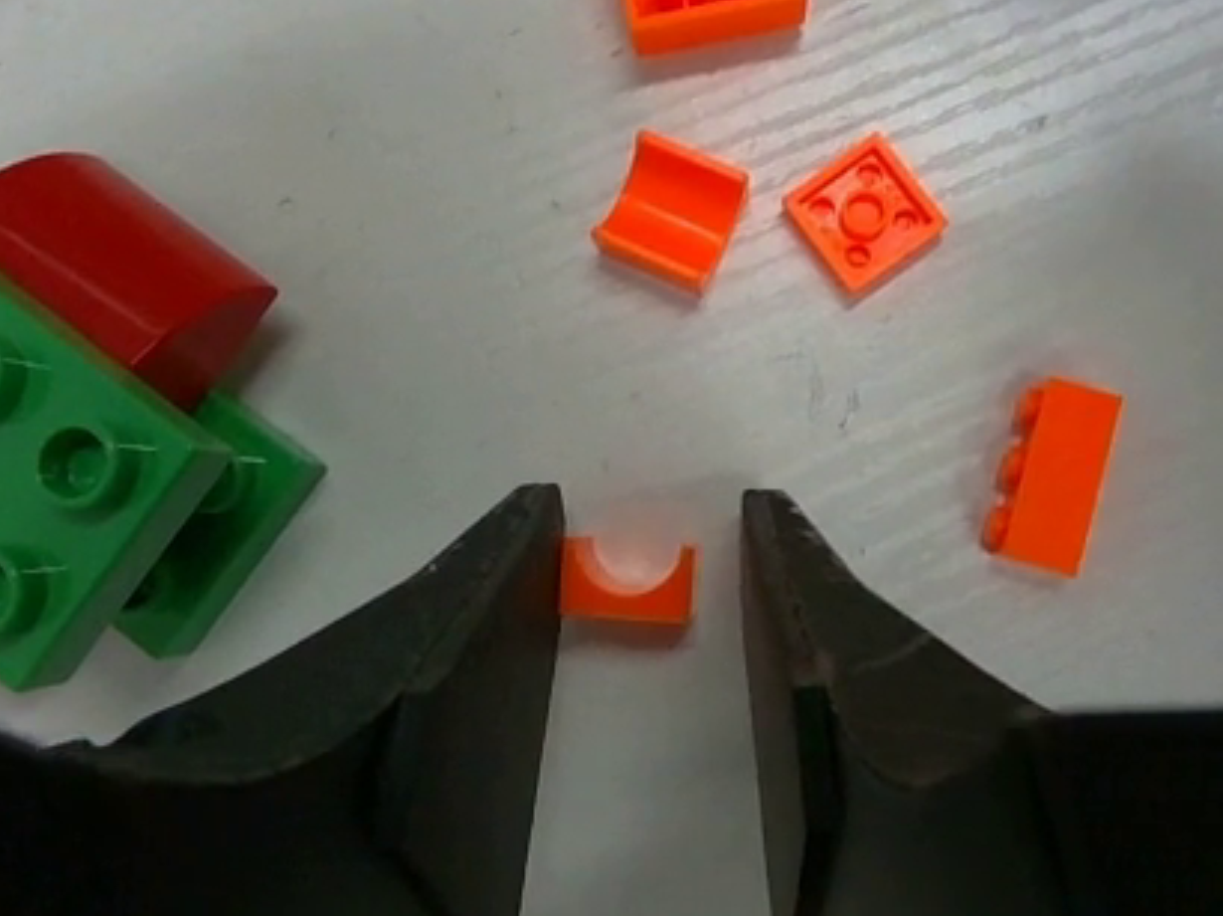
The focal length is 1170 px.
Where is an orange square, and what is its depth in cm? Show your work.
Pixel: (866, 213)
Endpoints: (829, 167), (903, 264)
Span in pixels = sqrt((903 - 829)**2 + (264 - 167)**2) = 122 px
Real span ~ 1.7 cm
Depth = focal length * real span / span in pixels = 1170 * 1.7 / 122 = 16.3 cm
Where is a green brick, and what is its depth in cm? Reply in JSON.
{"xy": [4, 481], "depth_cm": 12.0}
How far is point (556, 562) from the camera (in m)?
0.140
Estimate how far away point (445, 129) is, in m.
0.162
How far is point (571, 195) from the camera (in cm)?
16.1
